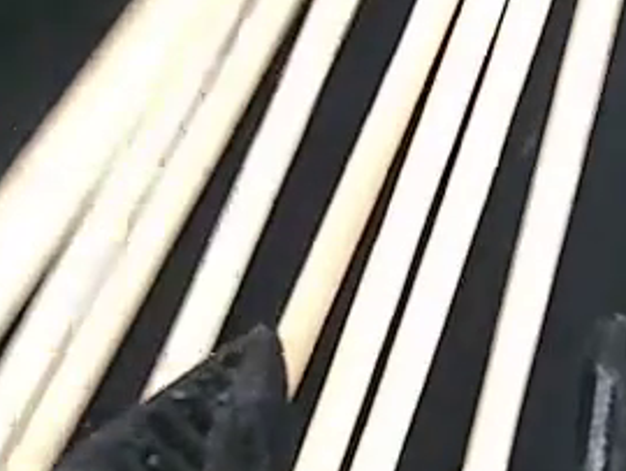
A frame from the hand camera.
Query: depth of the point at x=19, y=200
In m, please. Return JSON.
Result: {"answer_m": 0.157}
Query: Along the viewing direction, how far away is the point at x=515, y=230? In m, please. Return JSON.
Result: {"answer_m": 0.155}
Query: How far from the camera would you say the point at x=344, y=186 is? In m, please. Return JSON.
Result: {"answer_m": 0.156}
